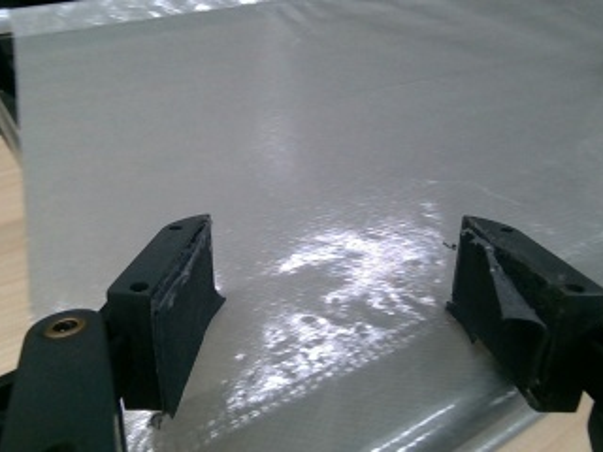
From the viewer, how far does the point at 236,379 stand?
0.10 meters

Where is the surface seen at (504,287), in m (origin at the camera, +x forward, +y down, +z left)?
(0.086, 0.013, -0.043)

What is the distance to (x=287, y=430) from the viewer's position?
0.09 metres

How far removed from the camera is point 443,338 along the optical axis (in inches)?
4.67

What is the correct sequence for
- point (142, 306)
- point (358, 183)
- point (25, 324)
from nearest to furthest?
point (142, 306) → point (358, 183) → point (25, 324)

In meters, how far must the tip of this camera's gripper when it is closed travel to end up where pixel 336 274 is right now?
0.04

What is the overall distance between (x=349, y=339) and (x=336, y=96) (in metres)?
0.16

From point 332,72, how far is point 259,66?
4.7 cm

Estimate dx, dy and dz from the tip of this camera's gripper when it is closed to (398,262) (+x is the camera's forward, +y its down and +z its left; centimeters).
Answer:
(4.5, 0.8, -2.7)

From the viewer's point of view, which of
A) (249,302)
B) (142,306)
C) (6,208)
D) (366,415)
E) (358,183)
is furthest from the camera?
(6,208)

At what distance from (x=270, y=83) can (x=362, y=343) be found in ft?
0.59

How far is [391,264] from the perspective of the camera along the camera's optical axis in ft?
0.52

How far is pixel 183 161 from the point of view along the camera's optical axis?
0.20 metres

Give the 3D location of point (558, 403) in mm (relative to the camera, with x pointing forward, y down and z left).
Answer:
(76, 33, -48)

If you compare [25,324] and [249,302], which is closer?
[249,302]

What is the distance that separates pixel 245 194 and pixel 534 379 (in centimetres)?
13.3

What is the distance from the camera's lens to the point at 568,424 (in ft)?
0.84

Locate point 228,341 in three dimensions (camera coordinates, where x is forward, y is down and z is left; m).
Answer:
(0.116, 0.033, 0.021)

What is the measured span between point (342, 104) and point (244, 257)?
0.399 ft

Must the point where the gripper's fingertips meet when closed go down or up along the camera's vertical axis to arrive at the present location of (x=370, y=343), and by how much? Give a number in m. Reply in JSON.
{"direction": "down", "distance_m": 0.027}

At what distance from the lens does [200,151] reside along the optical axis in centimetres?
20.2

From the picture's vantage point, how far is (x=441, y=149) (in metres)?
0.21

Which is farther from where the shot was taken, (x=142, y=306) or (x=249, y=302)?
(x=249, y=302)

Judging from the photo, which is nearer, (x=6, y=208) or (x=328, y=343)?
(x=328, y=343)

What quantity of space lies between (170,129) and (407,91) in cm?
14.2

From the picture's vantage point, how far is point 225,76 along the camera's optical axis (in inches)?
9.81

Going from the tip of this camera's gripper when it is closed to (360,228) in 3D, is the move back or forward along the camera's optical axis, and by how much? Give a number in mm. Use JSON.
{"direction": "forward", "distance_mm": 59}
